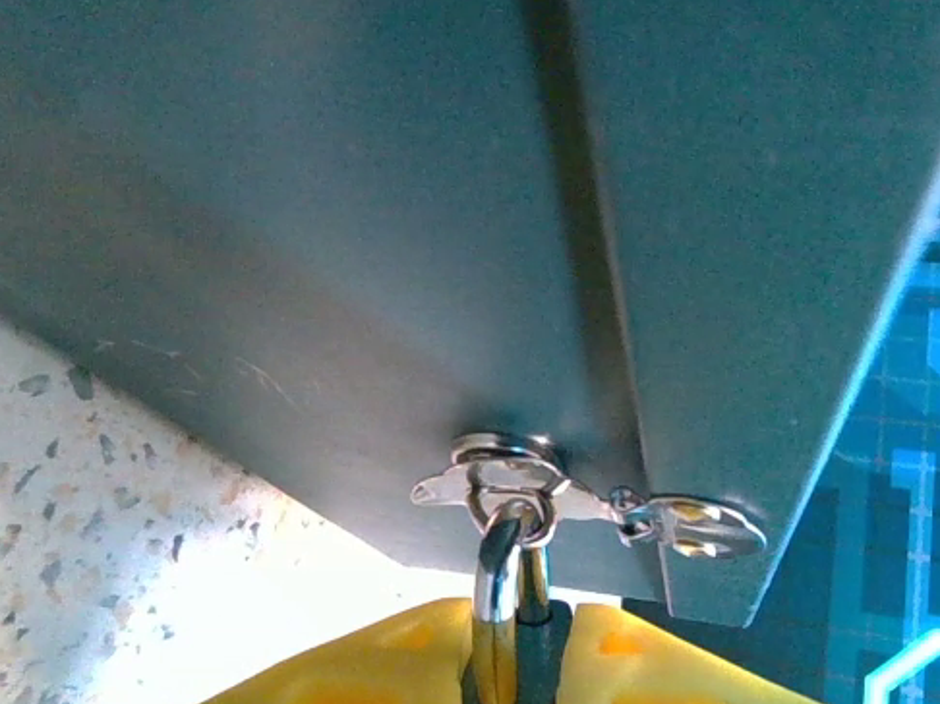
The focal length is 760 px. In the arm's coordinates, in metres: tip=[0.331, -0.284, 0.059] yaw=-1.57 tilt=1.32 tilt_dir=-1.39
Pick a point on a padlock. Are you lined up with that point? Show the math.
Padlock: at (503, 670)
Going straight down, the gripper lands at: (186, 585)
Gap right in the image ≈ -0.014 m, ignoring height (the point only appears right of the landing spot because of the viewpoint)
Gap up in the image ≈ 0.008 m, ignoring height (the point only appears below the landing spot because of the viewpoint)
Image right, in the arm's axes = (cos(yaw), sin(yaw)) = (cos(-1.57), sin(-1.57)) = (0.001, -1.000)
Image up, in the arm's axes = (-sin(yaw), cos(yaw)) = (1.000, 0.001)
Move = gap right × image right + gap up × image up = -0.014 × (0.001, -1.000) + 0.008 × (1.000, 0.001) = (0.008, 0.014) m
New position = tip + move = (0.331, -0.284) + (0.008, 0.014) = (0.339, -0.270) m
Distance to move = √(0.008² + 0.014²) = 0.016 m
Lined up (within 0.02 m)? 0.016 < 0.02, so yes
